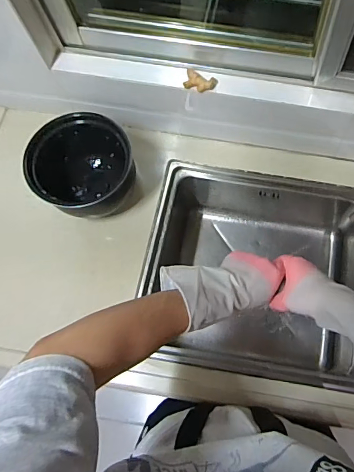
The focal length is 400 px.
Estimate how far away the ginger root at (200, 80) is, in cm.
77.3
